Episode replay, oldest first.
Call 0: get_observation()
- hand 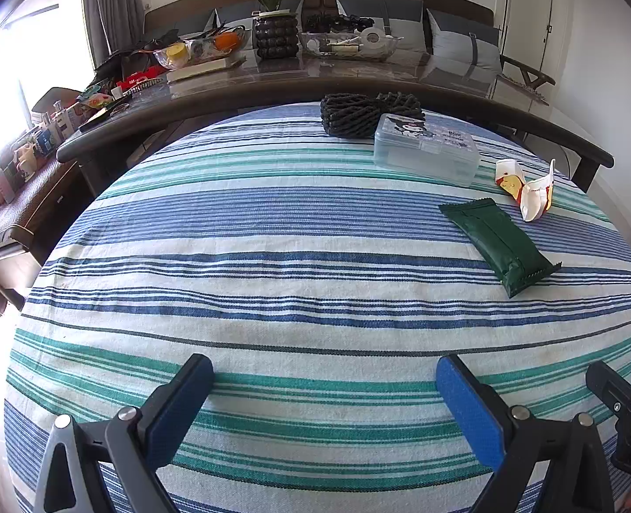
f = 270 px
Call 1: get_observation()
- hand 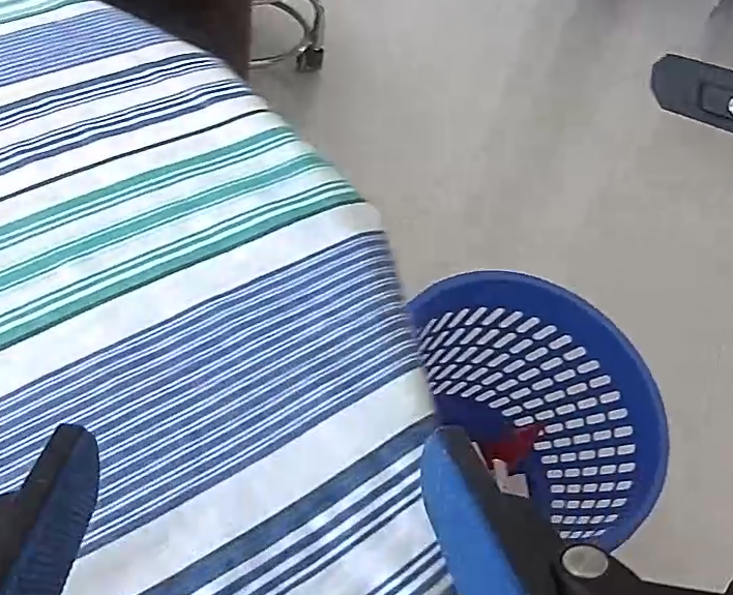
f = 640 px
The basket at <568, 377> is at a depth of 0.58 m.
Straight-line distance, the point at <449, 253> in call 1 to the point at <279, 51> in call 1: 0.52 m.
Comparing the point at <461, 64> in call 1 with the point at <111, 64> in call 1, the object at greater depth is the point at <461, 64> in call 1.
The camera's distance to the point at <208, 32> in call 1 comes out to 0.74 m.
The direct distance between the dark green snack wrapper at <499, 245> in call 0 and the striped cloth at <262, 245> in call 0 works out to 0.15 m.
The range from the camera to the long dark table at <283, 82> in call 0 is 0.33 m.
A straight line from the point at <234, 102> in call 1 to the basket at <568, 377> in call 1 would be 0.43 m long.
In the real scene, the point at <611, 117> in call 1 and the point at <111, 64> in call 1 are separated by 1.30 m, point to point.
